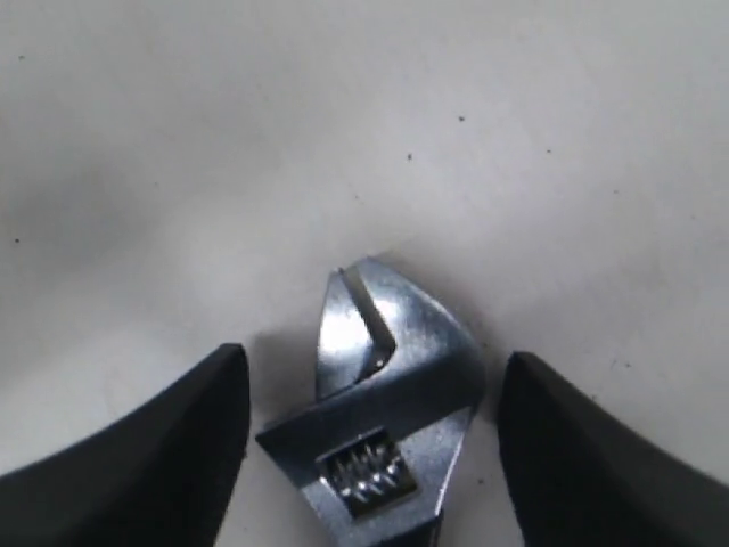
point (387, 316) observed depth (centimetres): 11.6
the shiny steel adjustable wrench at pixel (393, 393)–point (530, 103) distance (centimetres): 6.6
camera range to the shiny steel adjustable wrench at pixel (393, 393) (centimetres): 11.6
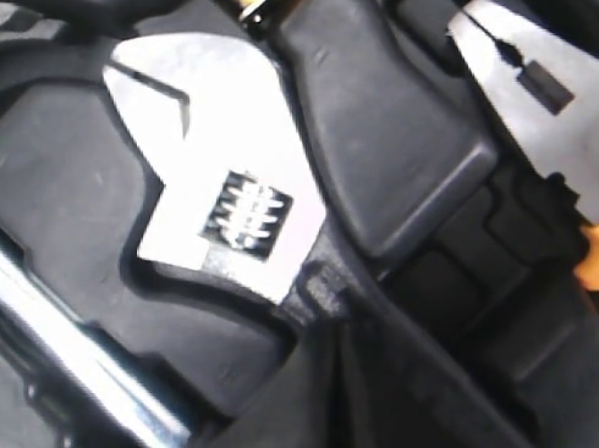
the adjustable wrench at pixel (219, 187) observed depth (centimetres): 12.7
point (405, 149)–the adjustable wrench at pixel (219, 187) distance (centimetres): 3.9
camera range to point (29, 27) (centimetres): 13.4
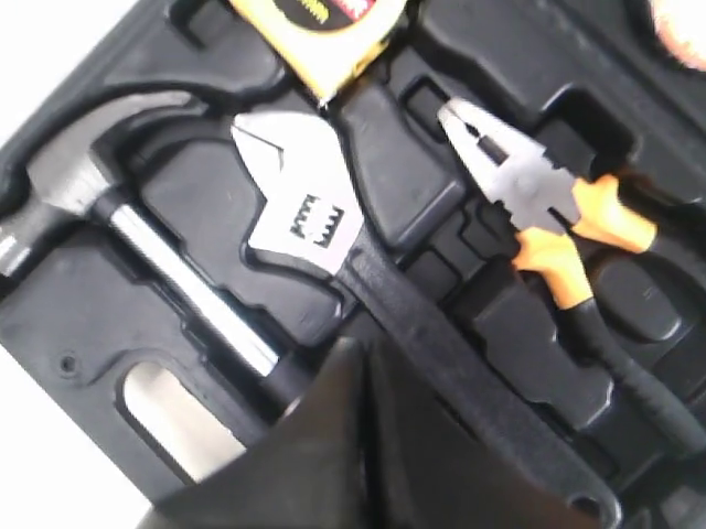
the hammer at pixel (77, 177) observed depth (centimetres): 20.0
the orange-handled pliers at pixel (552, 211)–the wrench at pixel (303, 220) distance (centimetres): 8.9
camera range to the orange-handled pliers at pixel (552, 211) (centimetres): 19.6
